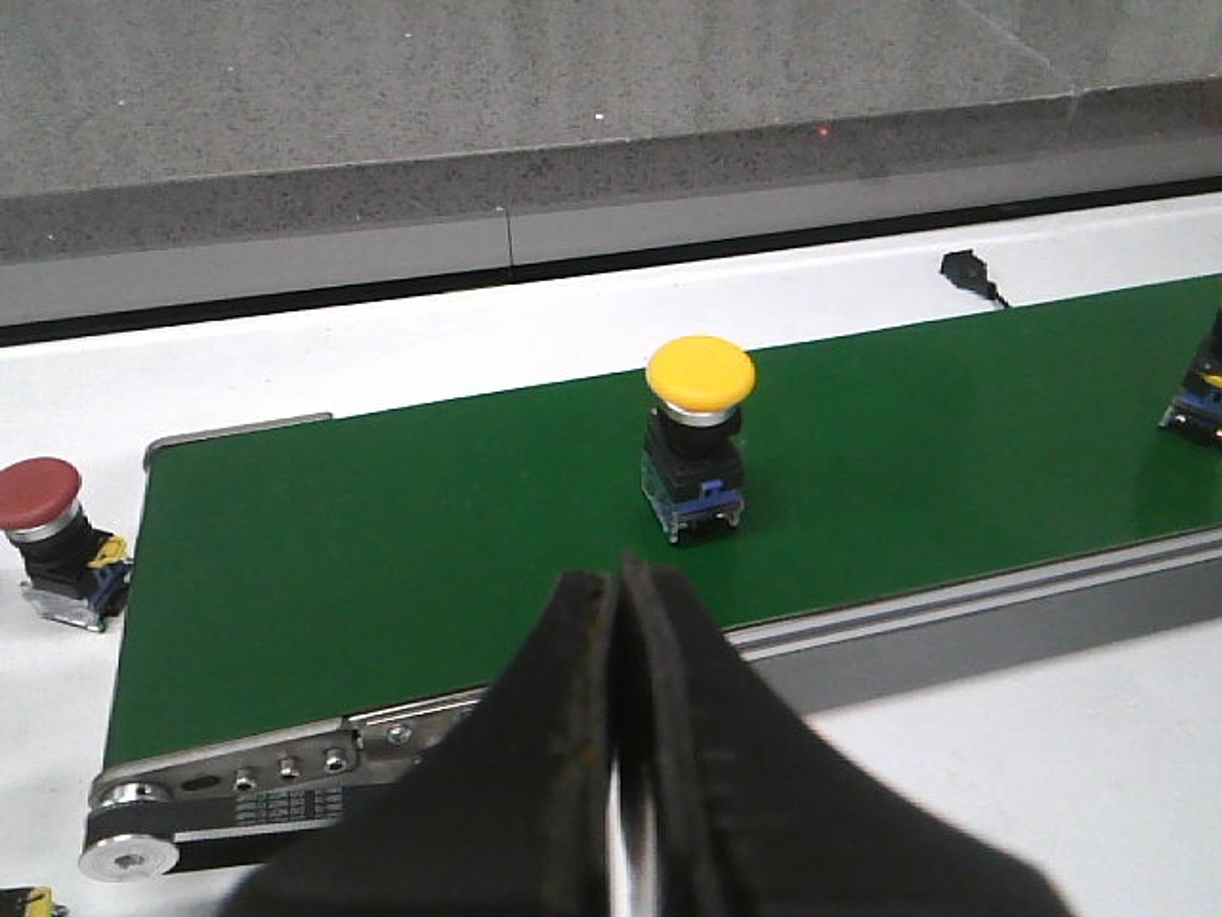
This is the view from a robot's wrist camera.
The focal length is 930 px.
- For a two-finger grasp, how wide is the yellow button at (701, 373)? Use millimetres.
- 36 millimetres
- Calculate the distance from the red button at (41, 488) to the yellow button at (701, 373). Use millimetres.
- 273 millimetres
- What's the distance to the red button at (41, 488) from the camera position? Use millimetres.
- 381 millimetres
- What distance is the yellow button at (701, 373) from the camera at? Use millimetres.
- 313 millimetres
